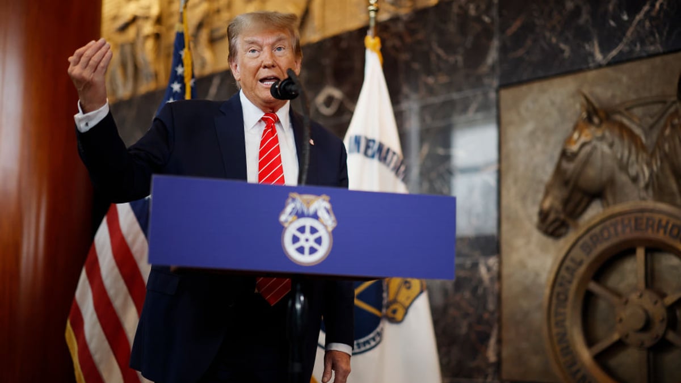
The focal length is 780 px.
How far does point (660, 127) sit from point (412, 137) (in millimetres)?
1771

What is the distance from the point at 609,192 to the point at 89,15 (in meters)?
2.97

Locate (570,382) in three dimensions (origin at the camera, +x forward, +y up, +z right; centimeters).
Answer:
(438, -107, 129)

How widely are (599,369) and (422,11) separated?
2783 mm

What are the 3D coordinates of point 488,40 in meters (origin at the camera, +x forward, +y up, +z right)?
(5.18, 1.01, 0.98)

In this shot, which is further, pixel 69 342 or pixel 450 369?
pixel 450 369

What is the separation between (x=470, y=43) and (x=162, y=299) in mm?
3662

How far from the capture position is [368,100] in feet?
14.8

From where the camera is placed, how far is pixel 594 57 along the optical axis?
181 inches

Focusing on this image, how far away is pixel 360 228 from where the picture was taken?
173 centimetres

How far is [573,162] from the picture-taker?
4582 millimetres

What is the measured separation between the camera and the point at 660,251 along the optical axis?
420cm

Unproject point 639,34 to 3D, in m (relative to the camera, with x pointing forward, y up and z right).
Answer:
(4.41, 0.89, 1.69)

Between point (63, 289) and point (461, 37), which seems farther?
point (461, 37)

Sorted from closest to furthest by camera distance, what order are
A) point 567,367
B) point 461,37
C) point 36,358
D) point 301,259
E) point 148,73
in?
point 301,259, point 36,358, point 567,367, point 461,37, point 148,73

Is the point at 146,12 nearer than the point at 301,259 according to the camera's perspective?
No

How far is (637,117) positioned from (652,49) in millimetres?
387

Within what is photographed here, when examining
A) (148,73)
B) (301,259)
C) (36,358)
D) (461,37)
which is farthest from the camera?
(148,73)

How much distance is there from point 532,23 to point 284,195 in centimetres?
369

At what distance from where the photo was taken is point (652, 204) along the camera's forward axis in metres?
4.16

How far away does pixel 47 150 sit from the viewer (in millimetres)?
3713

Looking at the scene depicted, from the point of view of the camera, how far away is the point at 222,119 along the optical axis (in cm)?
232

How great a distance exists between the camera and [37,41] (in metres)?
3.71
